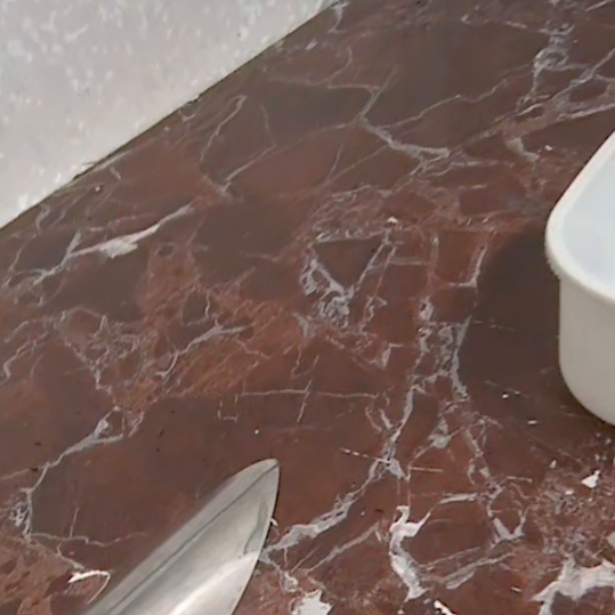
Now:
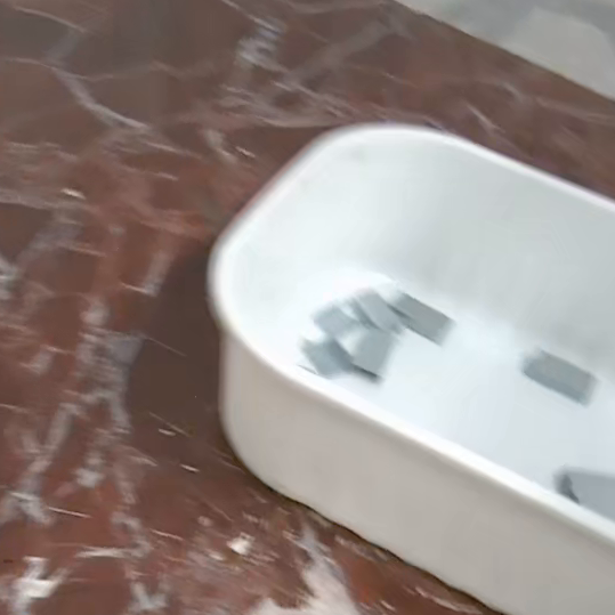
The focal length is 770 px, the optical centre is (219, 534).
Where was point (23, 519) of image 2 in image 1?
[388, 478]
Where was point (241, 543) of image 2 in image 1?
[591, 479]
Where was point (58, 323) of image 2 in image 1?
[395, 324]
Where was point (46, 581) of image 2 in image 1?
[414, 523]
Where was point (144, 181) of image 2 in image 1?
[454, 196]
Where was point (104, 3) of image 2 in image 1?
[398, 61]
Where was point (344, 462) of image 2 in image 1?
out of view
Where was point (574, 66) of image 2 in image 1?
out of view
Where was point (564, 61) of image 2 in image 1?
out of view
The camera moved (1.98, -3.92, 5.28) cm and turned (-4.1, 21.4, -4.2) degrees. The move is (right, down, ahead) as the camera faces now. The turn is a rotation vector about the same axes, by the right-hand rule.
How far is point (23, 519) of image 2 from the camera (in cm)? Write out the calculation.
In image 1: (388, 478)
Lens distortion: small
With the camera's turn undone = (388, 478) rotated by (4.1, -21.4, 4.2) degrees = (103, 425)
Shift in y = 425 − 519 = -94 px
Pixels from centre = 425 − 534 = -109 px
Depth = (focal length × move down − pixels from centre × move ahead) ÷ shift = (770 × (-3.92) − (-109) × 5.28) ÷ (-94) = (-3018.4 − (-575.52)) ÷ (-94) = -2442.88 ÷ (-94) = 26.0 cm
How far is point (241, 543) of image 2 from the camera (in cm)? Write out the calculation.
In image 1: (591, 479)
Lens distortion: small
With the camera's turn undone = (591, 479) rotated by (4.1, -21.4, 4.2) degrees = (284, 446)
Shift in y = 446 − 543 = -97 px
Pixels from centre = 446 − 534 = -88 px
Depth = (focal length × move down − pixels from centre × move ahead) ÷ shift = (770 × (-3.92) − (-88) × 5.28) ÷ (-97) = (-3018.4 − (-464.64)) ÷ (-97) = -2553.76 ÷ (-97) = 26.3 cm
